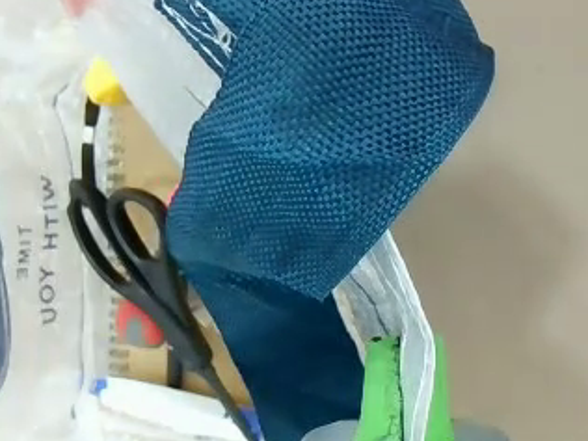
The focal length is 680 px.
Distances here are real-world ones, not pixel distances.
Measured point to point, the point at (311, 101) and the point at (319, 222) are 0.9 inches apart.
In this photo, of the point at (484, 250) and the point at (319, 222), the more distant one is the point at (484, 250).
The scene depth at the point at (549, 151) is 13.0 inches.
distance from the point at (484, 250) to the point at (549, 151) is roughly 2.4 inches
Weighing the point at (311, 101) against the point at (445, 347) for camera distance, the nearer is the point at (311, 101).
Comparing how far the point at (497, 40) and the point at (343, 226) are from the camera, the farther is the point at (497, 40).
